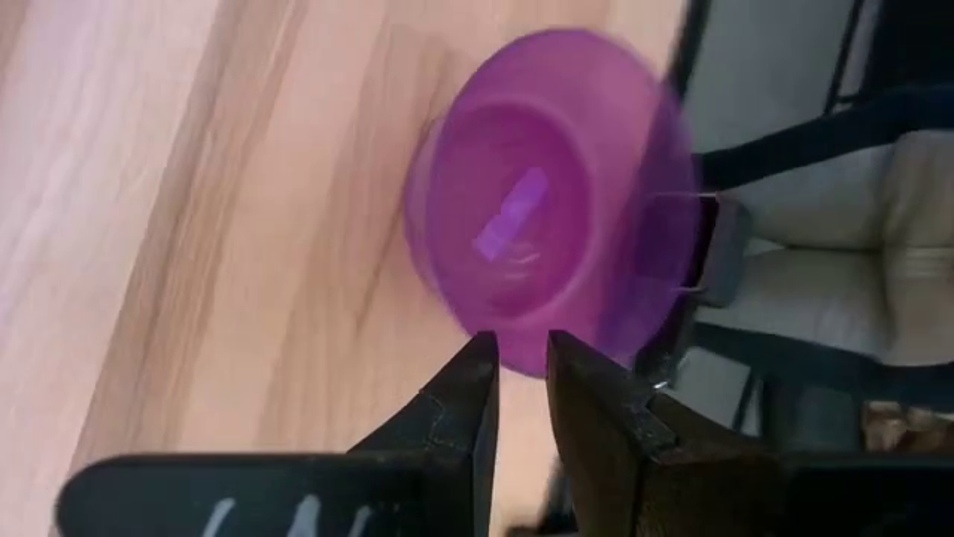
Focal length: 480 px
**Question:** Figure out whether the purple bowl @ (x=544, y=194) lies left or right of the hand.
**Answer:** right

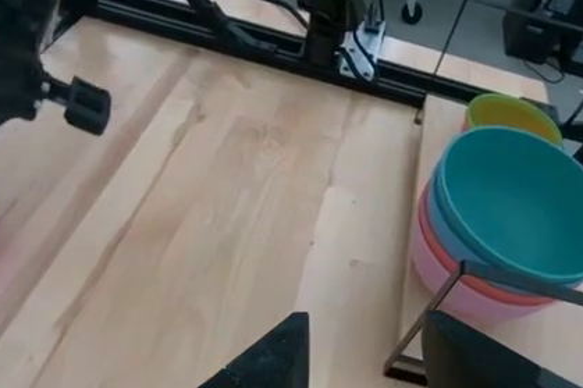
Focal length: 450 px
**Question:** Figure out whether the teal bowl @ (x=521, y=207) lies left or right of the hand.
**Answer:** right

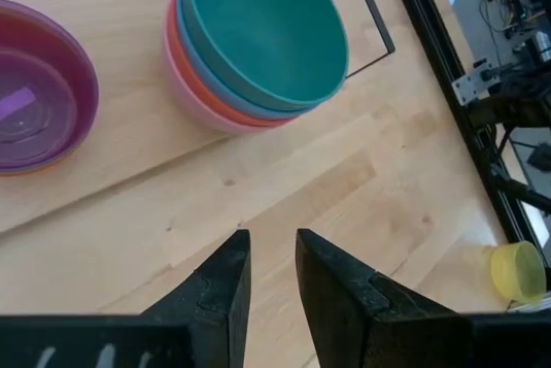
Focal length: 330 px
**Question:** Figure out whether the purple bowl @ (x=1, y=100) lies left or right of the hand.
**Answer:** left

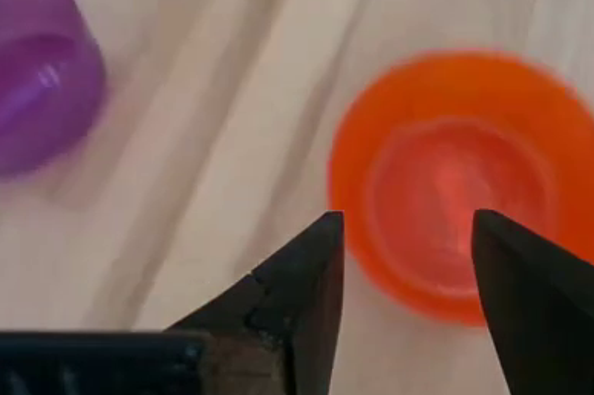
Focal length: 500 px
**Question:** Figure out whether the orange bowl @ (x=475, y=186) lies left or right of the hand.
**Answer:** right

